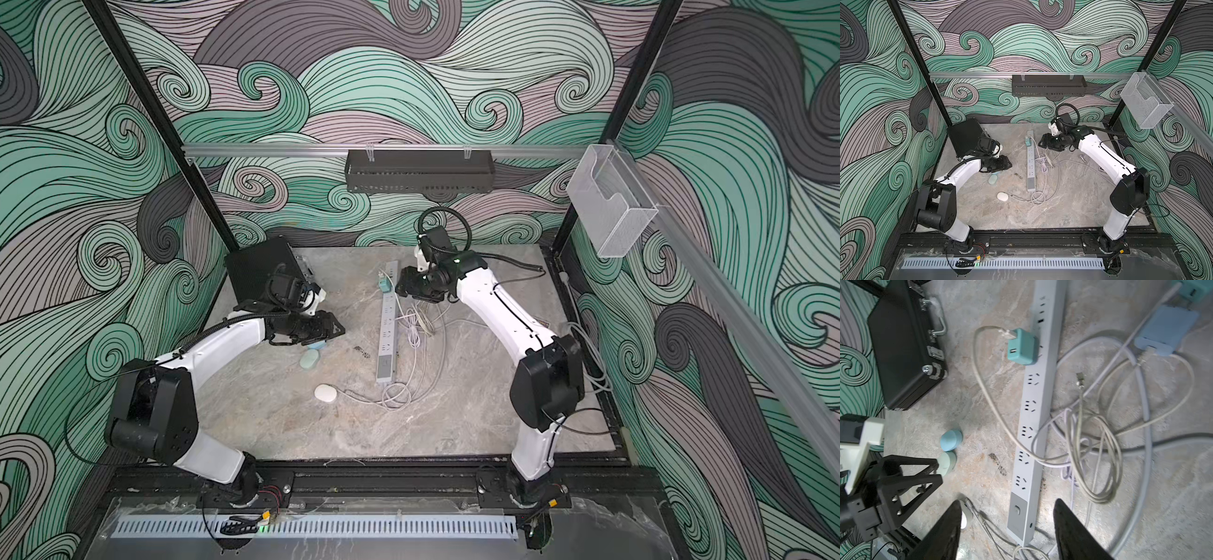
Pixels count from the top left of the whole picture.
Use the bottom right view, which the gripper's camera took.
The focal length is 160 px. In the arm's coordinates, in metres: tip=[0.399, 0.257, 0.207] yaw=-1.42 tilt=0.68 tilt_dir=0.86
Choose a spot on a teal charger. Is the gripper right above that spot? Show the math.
Teal charger: at (1022, 346)
Where the gripper would land: (1059, 453)
Gap right in the image: about -0.038 m
Gap up in the image: about 0.154 m
Image right, in the arm's axes = (cos(yaw), sin(yaw)) = (cos(-1.42), sin(-1.42)) = (0.150, -0.989)
Image up, in the arm's axes = (-sin(yaw), cos(yaw)) = (0.989, 0.150)
Move = gap right * image right + gap up * image up = -0.038 * (0.150, -0.989) + 0.154 * (0.989, 0.150) = (0.147, 0.061) m
New position = tip + move = (0.399, 0.257) + (0.147, 0.061) = (0.546, 0.318) m
Distance to move = sqrt(0.147^2 + 0.061^2) = 0.159 m
Lined up (within 0.02 m)? 0.159 >= 0.02, so no
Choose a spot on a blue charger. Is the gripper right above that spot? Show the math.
Blue charger: at (1166, 330)
Where the gripper would land: (1059, 453)
Gap right in the image: about 0.134 m
Gap up in the image: about 0.160 m
Image right, in the arm's axes = (cos(yaw), sin(yaw)) = (cos(-1.42), sin(-1.42)) = (0.150, -0.989)
Image up, in the arm's axes = (-sin(yaw), cos(yaw)) = (0.989, 0.150)
Move = gap right * image right + gap up * image up = 0.134 * (0.150, -0.989) + 0.160 * (0.989, 0.150) = (0.178, -0.109) m
New position = tip + move = (0.399, 0.257) + (0.178, -0.109) = (0.577, 0.148) m
Distance to move = sqrt(0.178^2 + (-0.109)^2) = 0.209 m
Lined up (within 0.02 m)? 0.209 >= 0.02, so no
